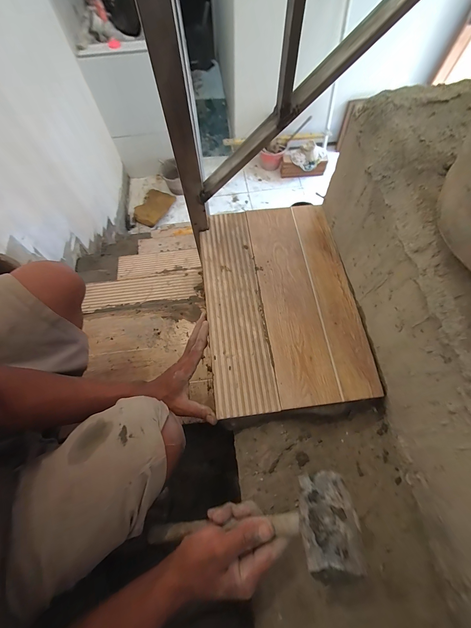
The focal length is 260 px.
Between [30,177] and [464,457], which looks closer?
[464,457]

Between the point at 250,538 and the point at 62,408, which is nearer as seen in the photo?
the point at 250,538

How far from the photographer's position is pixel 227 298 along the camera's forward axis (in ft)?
1.514

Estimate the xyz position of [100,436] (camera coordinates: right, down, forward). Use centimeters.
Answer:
(-16.5, 15.0, 31.2)

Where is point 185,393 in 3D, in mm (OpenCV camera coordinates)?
(-83, 133, 426)

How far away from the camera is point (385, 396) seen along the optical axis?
0.405m

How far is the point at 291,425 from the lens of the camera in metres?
0.409

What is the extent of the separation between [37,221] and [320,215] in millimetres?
1574

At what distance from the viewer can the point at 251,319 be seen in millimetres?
448

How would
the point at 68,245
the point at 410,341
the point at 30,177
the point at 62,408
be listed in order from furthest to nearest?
the point at 68,245, the point at 30,177, the point at 62,408, the point at 410,341

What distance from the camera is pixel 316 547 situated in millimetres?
253

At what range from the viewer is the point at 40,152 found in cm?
134.6

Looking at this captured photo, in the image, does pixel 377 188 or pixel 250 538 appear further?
pixel 377 188

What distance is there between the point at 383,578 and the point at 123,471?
0.380m

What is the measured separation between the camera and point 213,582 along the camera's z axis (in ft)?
0.889

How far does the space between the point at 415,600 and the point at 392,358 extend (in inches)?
12.45

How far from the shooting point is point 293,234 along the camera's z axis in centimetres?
51.2

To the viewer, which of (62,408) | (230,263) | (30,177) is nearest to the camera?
(62,408)

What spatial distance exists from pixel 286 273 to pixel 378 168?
0.204m

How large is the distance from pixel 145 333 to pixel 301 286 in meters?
0.446

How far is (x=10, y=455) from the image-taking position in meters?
0.425

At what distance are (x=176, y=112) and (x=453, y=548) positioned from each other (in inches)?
25.06

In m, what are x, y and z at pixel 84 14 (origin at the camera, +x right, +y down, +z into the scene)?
(-1.024, -2.033, 1.736)
